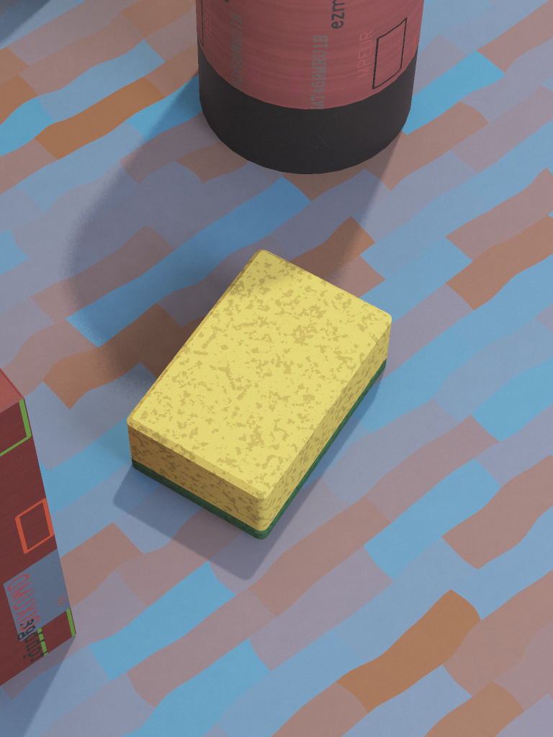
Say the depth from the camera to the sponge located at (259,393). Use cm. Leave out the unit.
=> 59.2
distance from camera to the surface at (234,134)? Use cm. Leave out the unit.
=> 68.0
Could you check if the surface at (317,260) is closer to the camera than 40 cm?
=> Nope.
